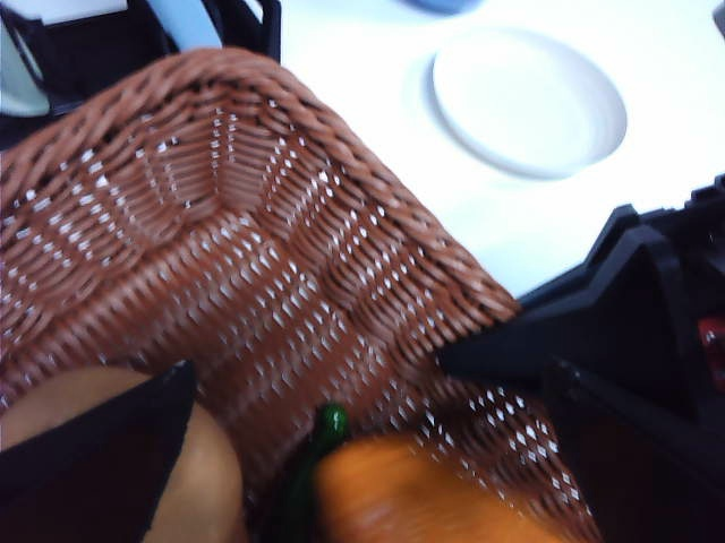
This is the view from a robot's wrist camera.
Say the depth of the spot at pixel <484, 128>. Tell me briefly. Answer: Roughly 52.3 cm.
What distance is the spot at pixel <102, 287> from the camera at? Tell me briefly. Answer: Maybe 22.7 cm.
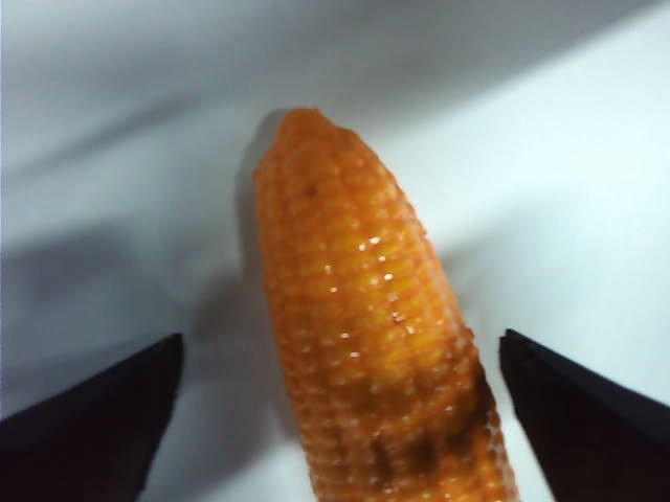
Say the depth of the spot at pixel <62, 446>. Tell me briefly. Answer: Roughly 8.2 cm.
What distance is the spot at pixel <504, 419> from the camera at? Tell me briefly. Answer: Maybe 16.0 cm.
